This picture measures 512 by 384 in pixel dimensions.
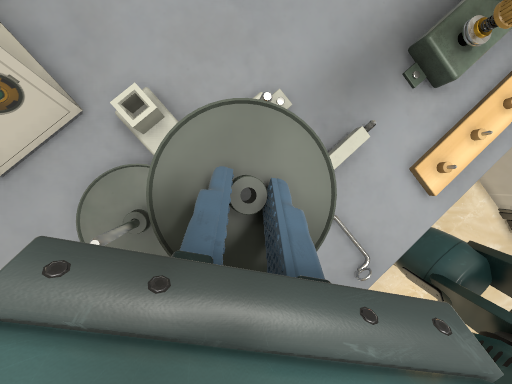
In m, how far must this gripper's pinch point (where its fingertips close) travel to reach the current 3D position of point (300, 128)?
0.050

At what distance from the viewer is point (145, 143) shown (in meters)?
0.271

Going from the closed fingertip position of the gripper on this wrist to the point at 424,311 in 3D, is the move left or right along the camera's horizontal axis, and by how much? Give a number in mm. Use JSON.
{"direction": "right", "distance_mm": 50}

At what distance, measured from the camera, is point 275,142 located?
0.159 m

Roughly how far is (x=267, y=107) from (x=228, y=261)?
97 millimetres

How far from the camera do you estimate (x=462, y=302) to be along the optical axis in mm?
407

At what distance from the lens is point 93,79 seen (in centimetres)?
27.4

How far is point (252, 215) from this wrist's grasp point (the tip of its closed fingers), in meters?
0.018

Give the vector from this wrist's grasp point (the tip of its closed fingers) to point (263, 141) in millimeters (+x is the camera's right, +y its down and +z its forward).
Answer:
(9, -28, 6)

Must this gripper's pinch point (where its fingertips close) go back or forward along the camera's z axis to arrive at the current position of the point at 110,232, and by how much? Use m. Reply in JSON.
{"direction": "forward", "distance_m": 0.032}

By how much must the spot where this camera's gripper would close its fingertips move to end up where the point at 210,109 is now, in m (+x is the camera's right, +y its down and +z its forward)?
(-0.023, -0.046, 0.001)

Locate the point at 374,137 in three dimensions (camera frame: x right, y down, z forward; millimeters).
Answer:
(150, -69, 326)

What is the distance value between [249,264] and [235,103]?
99mm

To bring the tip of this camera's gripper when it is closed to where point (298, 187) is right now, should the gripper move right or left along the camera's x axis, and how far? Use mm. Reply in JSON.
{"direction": "right", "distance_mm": 31}

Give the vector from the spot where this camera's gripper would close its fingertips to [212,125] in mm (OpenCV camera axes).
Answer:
(-21, -37, 1)

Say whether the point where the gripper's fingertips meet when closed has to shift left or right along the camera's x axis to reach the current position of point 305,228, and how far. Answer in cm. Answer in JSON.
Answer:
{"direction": "right", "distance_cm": 2.6}

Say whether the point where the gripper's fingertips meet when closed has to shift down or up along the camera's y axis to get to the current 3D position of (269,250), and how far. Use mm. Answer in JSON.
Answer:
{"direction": "down", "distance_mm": 29}

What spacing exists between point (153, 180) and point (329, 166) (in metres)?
0.108

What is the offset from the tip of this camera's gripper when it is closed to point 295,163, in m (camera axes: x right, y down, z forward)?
(0.029, -0.015, 0.009)

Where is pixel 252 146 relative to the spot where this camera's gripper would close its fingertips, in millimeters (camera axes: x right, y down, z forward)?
(2, -25, 5)
